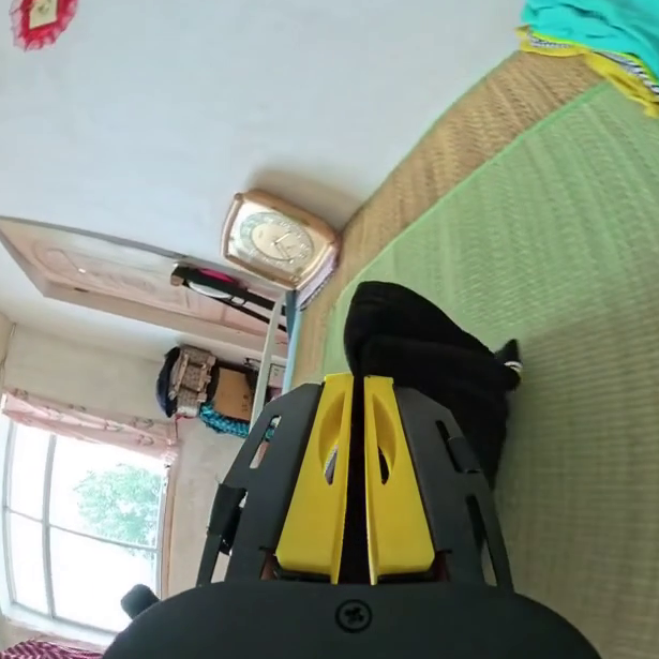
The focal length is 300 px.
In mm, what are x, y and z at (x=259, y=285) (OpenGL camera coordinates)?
(-276, 179, -1186)

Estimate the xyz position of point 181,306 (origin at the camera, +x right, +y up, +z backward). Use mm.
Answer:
(-879, 158, -1689)

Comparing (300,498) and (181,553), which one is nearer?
(300,498)

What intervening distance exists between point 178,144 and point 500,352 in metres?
0.837

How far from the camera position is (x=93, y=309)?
1656 mm

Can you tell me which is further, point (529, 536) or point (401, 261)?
point (401, 261)

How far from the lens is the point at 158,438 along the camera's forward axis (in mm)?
2224

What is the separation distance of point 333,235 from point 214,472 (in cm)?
243.4

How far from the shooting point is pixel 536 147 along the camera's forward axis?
0.289 metres

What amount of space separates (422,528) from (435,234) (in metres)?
0.456

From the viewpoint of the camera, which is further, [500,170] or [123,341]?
[123,341]

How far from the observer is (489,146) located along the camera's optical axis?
1.222 ft

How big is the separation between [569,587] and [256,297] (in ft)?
4.047

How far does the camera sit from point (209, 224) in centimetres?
93.5

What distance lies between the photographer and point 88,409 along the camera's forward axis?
210.9 centimetres

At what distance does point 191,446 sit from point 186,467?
0.658ft

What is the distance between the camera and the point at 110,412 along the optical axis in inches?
86.27

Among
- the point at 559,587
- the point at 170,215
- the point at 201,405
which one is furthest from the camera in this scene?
the point at 201,405

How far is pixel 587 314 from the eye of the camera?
0.646 feet

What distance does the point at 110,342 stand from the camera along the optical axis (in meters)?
2.246

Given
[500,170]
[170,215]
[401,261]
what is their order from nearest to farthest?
[500,170], [401,261], [170,215]

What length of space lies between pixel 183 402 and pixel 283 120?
5.999ft

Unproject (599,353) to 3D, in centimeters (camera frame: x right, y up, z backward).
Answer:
(21.2, -0.8, -17.8)
